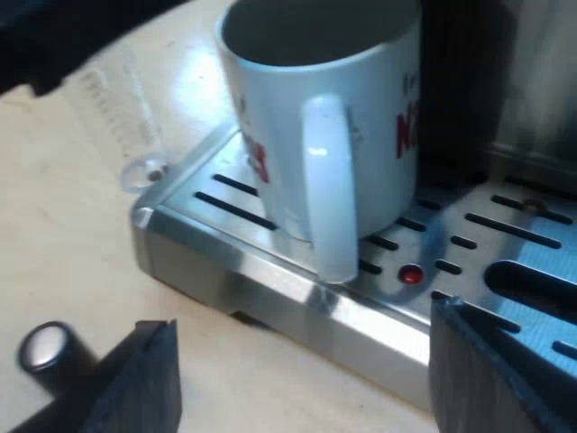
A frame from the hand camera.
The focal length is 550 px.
Prompt: how far is the surface at (308, 406) from the surface at (125, 96) in real life
Use millimeters. Roughly is fine. Return JSON.
Response: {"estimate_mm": 222}

Prompt: Compute the norm of the vector from the surface at (333, 374) to the tray at (270, 293). Use millimeters. Roughly is fine. Return JSON.
Response: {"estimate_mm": 55}

Prompt: The tray at (270, 293) — depth, in millimeters? Roughly is fine. Return JSON.
Response: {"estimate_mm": 256}

Prompt: Give the depth of the surface at (497, 114) relative to the camera. Use millimeters. Roughly is fine. Return JSON.
Response: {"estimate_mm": 273}

Prompt: From where this photo was taken, how far away is the surface at (333, 374), in millimeters? Roughly is fine. Return JSON.
Response: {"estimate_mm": 275}

Prompt: Camera distance of the surface at (68, 171), in millimeters? Roughly is fine. Return JSON.
Response: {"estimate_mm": 424}

Prompt: Which one's further back, the surface at (308, 406) or the surface at (125, 96)? Return JSON.
Response: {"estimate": "surface at (125, 96)"}

